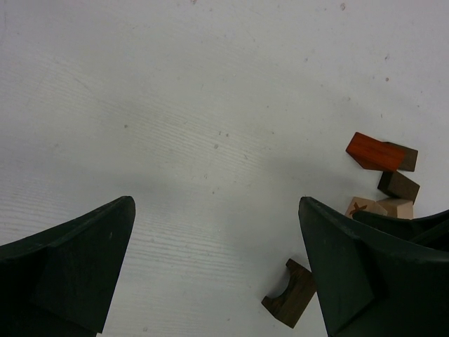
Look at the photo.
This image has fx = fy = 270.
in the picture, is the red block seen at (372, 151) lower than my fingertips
No

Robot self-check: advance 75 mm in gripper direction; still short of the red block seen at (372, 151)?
Yes

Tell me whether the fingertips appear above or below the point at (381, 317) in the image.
Above

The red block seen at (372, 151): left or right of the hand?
right

